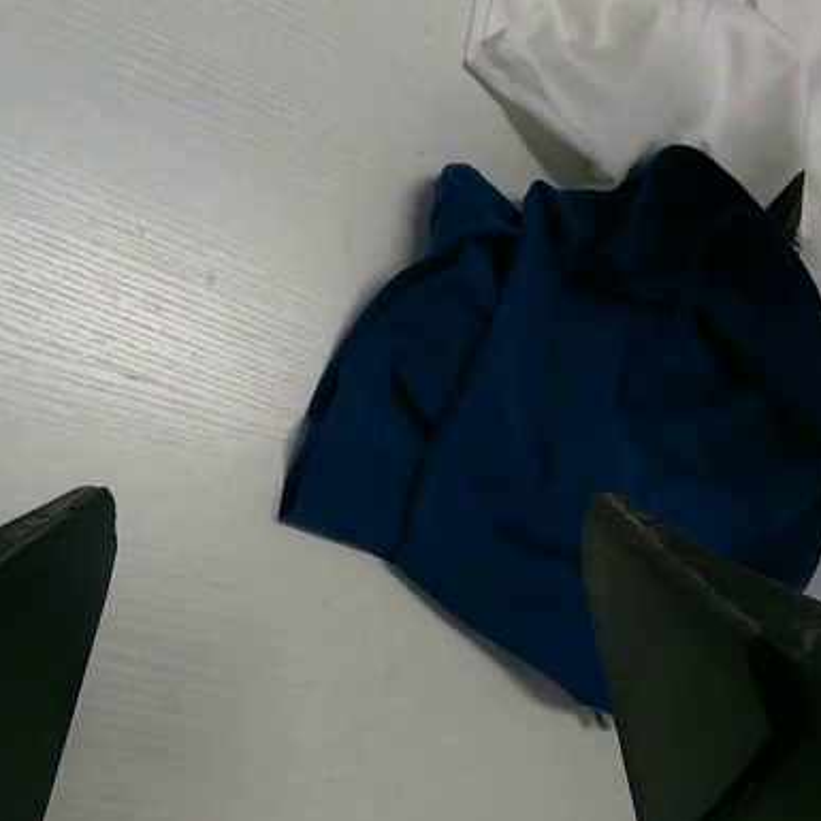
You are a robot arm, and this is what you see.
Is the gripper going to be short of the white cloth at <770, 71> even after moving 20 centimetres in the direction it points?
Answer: yep
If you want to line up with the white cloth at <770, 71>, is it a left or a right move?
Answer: right
